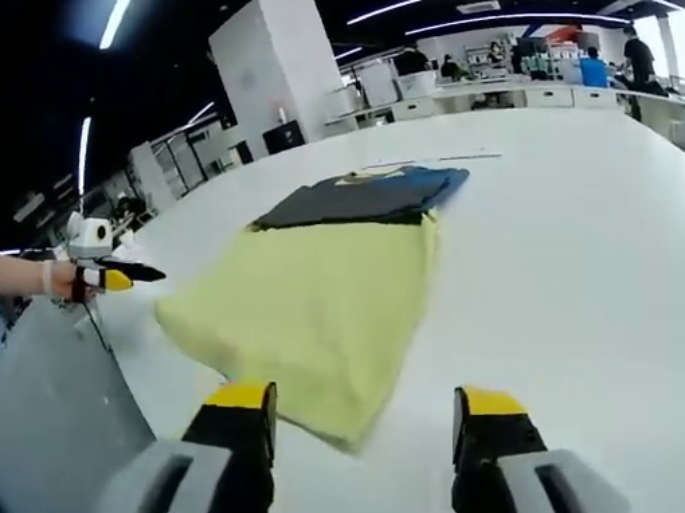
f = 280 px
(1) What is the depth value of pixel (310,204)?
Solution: 17.7 in
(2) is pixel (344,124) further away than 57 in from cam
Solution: yes
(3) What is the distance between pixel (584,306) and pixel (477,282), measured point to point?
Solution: 3.4 in
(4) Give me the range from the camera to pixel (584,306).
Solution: 5.3 in
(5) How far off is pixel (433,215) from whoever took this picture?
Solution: 11.4 in
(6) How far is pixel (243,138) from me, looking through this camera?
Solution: 122.7 in
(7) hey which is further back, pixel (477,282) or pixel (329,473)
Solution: pixel (477,282)
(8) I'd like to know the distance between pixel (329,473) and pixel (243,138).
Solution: 141.2 in
